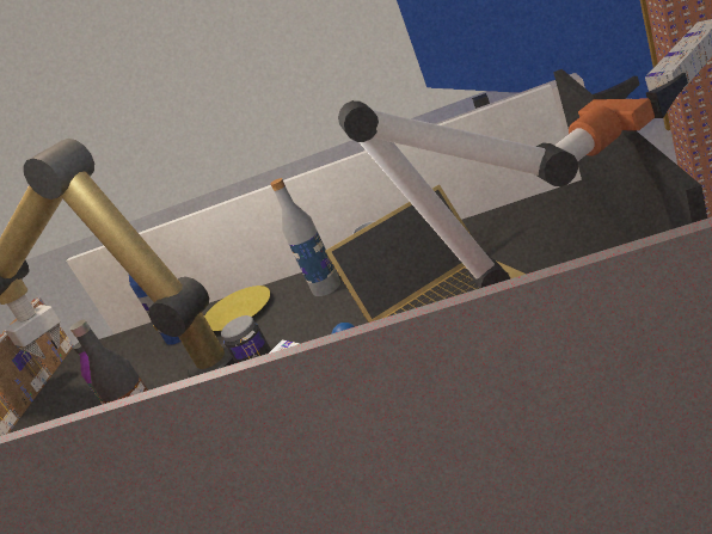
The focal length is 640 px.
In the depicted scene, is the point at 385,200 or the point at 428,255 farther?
the point at 385,200

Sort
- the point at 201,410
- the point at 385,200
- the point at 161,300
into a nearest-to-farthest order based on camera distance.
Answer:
the point at 201,410, the point at 161,300, the point at 385,200

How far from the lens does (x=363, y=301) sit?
4.444ft

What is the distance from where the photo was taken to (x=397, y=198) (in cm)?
185.9

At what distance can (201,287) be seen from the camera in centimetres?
138.5

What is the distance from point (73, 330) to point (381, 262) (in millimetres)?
612

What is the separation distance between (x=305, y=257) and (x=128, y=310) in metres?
0.850

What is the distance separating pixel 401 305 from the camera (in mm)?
1369

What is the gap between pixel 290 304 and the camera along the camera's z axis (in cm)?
160.0

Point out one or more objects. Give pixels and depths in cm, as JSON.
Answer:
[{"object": "plate", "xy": [237, 306], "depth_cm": 169.6}, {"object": "jar", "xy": [244, 339], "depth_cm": 131.5}, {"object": "box", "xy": [689, 53], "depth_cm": 99.1}, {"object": "bottle", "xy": [306, 244], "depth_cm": 150.6}]

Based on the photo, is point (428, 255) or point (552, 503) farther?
point (428, 255)

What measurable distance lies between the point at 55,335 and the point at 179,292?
520mm

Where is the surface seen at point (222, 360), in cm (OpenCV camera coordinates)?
(-29.1, 20.3, 141.7)

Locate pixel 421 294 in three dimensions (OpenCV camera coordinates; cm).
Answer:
(14.0, 5.8, 137.9)

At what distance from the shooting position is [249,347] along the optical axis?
4.337 feet

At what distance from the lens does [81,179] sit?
49.70 inches

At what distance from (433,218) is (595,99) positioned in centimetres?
32.5

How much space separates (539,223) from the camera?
1.466m
